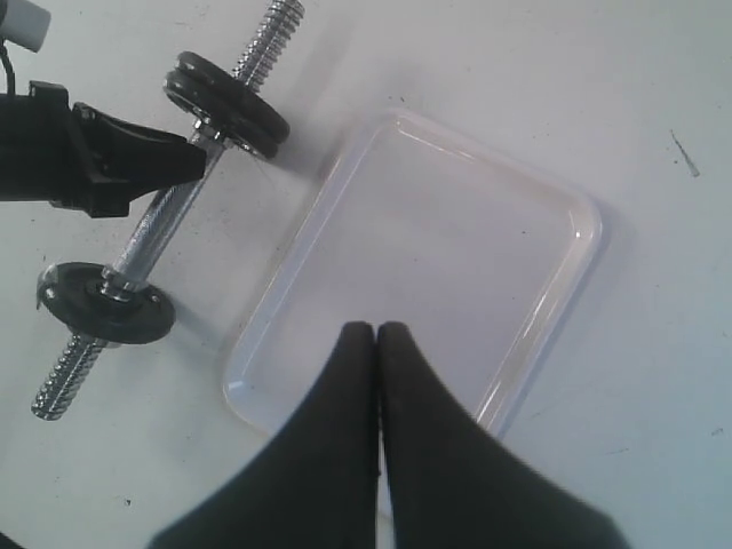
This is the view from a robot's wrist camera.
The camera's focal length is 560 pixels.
**What's the as-the-crow-flies distance from the surface at (113, 421) to the tray at (434, 253)? Use meters.**
0.288

**Which object lies further away from the lens, the surface at (227, 175) or the surface at (727, 408)?**
surface at (227, 175)

**What's the spatial distance between the surface at (205, 185) and the surface at (396, 200)? Use meters.**
0.166

